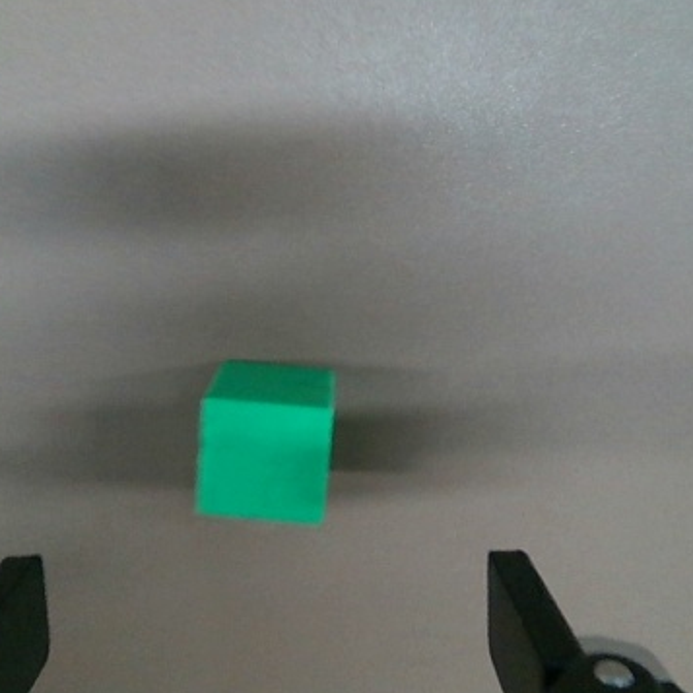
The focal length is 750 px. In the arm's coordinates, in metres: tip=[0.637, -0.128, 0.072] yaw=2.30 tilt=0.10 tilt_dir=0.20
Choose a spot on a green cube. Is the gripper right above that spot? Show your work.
Green cube: pixel (266, 414)
Where the gripper would land: (285, 471)
Offset right in the image ≈ -0.004 m
Offset up in the image ≈ 0.016 m
Image right, in the arm's axes = (cos(yaw), sin(yaw)) = (cos(2.30), sin(2.30)) = (-0.666, 0.746)
Image up, in the arm's axes = (-sin(yaw), cos(yaw)) = (-0.746, -0.666)
Move = offset right * image right + offset up * image up = -0.004 * (-0.666, 0.746) + 0.016 * (-0.746, -0.666) = (-0.009, -0.014) m
Target = tip + move = (0.637, -0.128) + (-0.009, -0.014) = (0.628, -0.142) m
Length of the move = sqrt((-0.009)^2 + (-0.014)^2) = 0.017 m
Lined up (within 0.02 m)? 0.017 < 0.02, so yes
